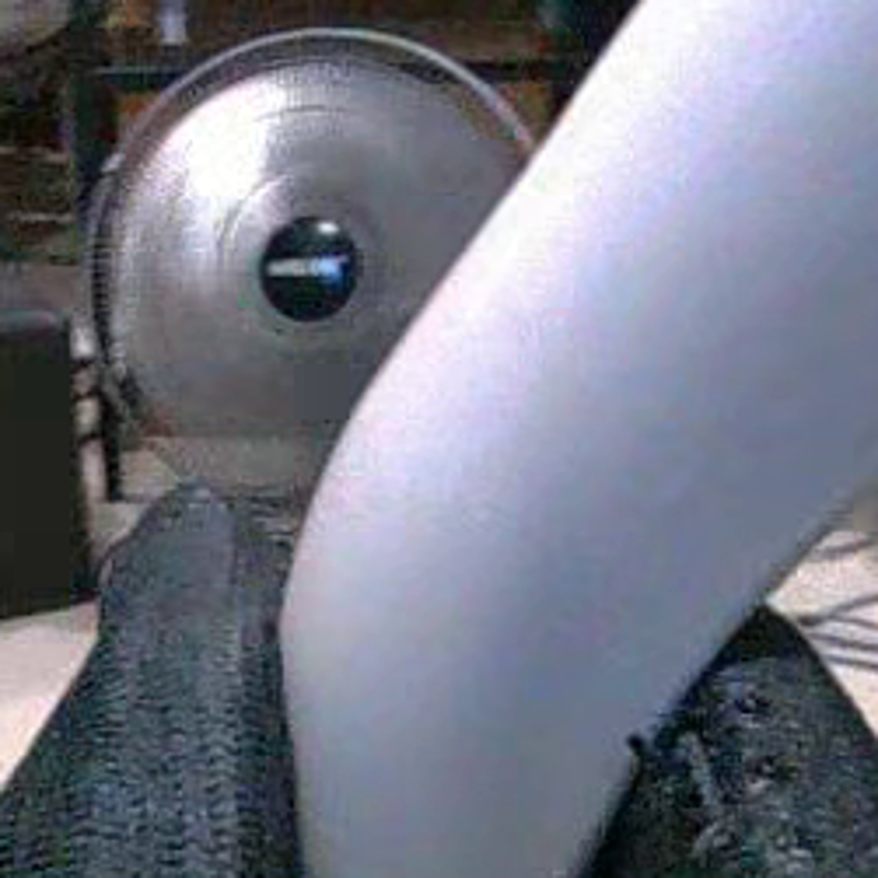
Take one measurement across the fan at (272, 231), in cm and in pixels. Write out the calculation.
True size ≈ 40.3 cm
Edges: (142, 430), (400, 38)
Size in pixels = √((400 − 142)² + (430 − 38)²) = 469 px
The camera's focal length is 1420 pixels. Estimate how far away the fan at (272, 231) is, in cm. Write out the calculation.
Distance = focal length × true size / size in pixels = 1420 × 40.3 / 469 = 122.0 cm
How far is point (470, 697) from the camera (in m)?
0.069
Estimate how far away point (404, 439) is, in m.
0.072
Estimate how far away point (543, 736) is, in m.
0.070
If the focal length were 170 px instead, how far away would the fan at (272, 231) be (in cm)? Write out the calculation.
Distance = focal length × true size / size in pixels = 170 × 40.3 / 469 = 14.6 cm
